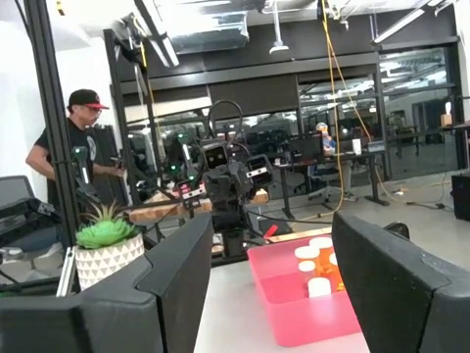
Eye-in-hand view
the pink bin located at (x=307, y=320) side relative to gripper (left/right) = right
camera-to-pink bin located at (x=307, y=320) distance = 42.2 cm
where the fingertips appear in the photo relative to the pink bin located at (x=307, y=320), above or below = above
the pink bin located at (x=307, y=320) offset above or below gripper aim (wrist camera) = 27.4 cm down
